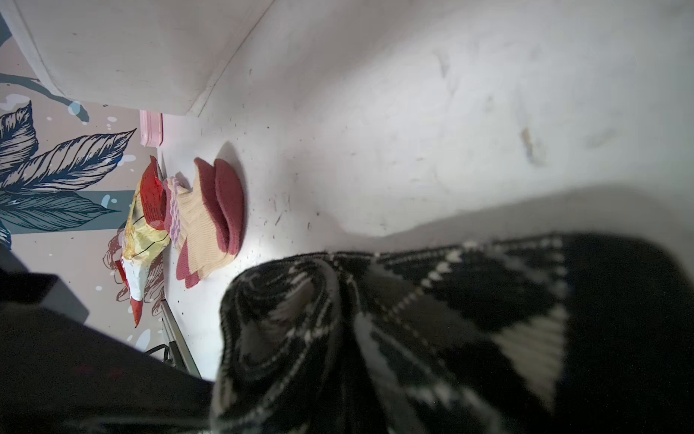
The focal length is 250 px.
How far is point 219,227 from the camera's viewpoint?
17.2 centimetres

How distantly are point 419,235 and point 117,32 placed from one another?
0.196 m

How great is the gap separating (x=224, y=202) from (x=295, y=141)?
76mm

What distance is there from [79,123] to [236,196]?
655 millimetres

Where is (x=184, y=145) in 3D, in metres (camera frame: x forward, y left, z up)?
(0.336, 0.218, 0.090)

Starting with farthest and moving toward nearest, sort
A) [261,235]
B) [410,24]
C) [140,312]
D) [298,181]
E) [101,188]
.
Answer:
[101,188], [140,312], [261,235], [298,181], [410,24]

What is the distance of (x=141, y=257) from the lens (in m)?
0.450

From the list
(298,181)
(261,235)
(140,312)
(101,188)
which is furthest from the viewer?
(101,188)

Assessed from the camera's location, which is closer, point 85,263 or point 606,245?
point 606,245

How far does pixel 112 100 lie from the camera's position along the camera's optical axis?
220 mm

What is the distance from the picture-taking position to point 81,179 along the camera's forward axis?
0.554 meters

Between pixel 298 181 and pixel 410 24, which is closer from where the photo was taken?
pixel 410 24

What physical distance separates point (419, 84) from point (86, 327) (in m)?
0.109

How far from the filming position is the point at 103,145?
57.3 cm

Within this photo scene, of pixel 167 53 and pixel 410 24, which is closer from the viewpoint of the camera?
pixel 410 24

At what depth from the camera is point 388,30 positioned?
77mm

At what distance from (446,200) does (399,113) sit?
29mm

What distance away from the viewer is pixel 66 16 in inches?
5.01

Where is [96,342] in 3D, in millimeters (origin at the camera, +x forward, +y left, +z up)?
(66, 66, -31)

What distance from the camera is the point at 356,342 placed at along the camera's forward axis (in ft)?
0.223

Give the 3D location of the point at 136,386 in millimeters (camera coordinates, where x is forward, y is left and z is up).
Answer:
(66, 55, -42)

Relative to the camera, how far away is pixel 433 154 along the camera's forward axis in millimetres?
69

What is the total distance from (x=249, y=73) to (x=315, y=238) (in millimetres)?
118
